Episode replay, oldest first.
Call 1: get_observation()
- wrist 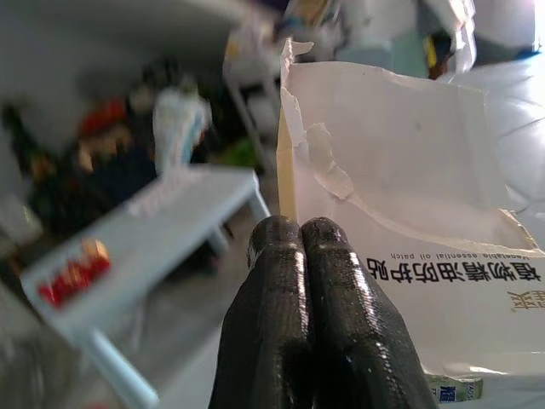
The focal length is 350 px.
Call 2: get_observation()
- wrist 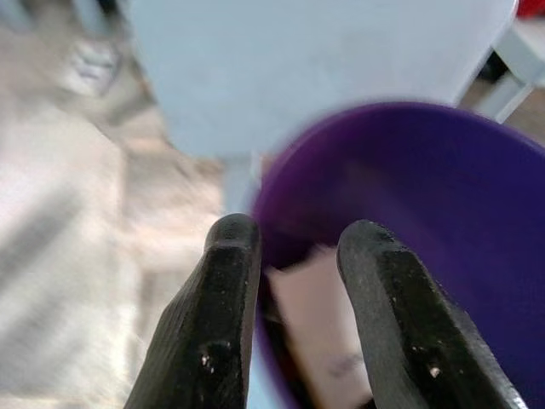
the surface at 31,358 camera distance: 69 centimeters
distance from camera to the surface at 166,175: 94 centimeters
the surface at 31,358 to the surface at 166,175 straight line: 50 centimeters
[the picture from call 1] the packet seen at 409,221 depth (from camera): 13 centimeters
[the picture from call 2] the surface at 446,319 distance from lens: 6 centimeters
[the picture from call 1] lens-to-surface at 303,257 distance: 7 centimeters
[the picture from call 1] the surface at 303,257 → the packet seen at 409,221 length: 7 centimeters
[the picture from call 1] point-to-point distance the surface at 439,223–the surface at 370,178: 3 centimeters
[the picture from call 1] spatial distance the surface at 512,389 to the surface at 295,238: 7 centimeters
